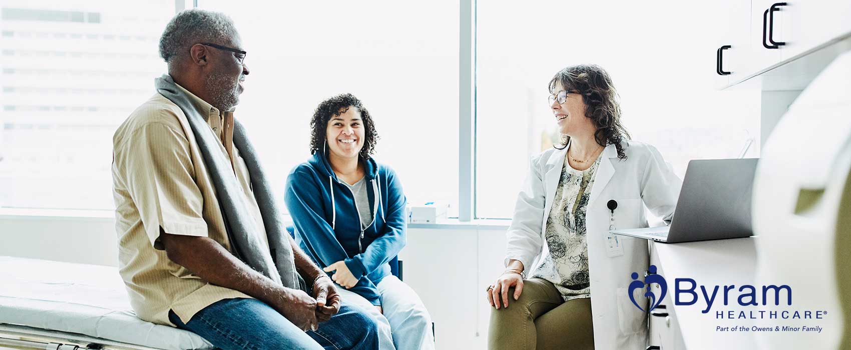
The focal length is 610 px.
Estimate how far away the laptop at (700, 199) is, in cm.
158.1
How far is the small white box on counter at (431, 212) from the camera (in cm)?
292.0
